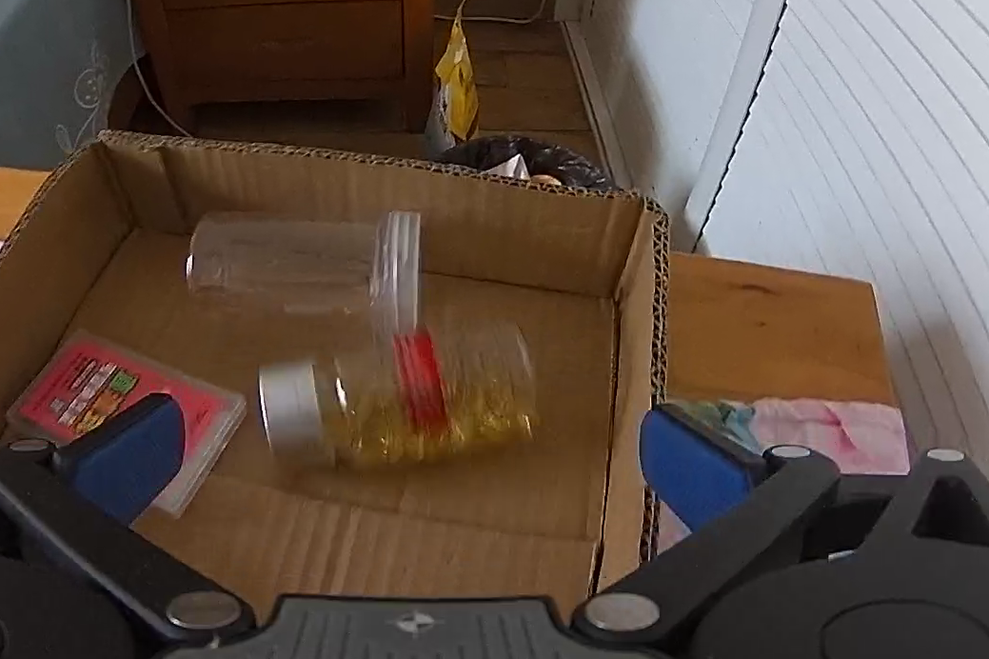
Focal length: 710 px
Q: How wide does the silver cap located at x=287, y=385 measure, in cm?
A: Probably around 2.1 centimeters.
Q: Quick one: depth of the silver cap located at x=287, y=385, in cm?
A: Somewhere near 23.7 centimeters.
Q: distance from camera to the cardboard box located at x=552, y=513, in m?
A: 0.240 meters.
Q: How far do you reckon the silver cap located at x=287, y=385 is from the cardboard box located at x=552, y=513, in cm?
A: My estimate is 10.5 centimeters.
